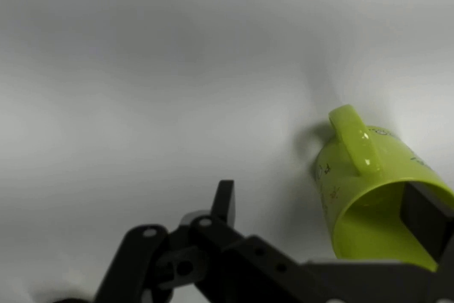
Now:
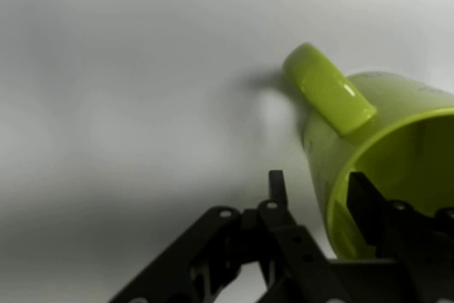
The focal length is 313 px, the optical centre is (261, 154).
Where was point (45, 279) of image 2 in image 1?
[102, 80]
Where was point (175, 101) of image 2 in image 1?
out of view
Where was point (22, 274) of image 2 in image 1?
[79, 77]
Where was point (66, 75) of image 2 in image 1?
out of view
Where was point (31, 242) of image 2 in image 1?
[83, 31]
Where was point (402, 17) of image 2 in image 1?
out of view
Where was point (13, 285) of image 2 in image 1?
[71, 94]
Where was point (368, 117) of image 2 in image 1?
moved
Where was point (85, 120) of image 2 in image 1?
out of view
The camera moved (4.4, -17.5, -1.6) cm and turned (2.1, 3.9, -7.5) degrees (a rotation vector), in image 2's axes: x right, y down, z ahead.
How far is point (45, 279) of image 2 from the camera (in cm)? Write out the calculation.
In image 1: (102, 80)
Lens distortion: small
With the camera's turn undone = (102, 80) rotated by (-2.1, -3.9, 7.5) degrees = (87, 67)
Parallax in y = 67 - 279 = -212 px
Pixels from centre = 67 - 154 = -87 px
Depth = (focal length * move down - pixels from centre * move ahead) / parallax = (313 * (-17.5) - (-87) * (-1.6)) / (-212) = (-5477.5 - 139.2) / (-212) = -5616.7 / (-212) = 26.5 cm
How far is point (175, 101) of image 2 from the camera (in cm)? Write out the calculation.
In image 1: out of view, so can't triangulate
Depth ~ 20.9 cm
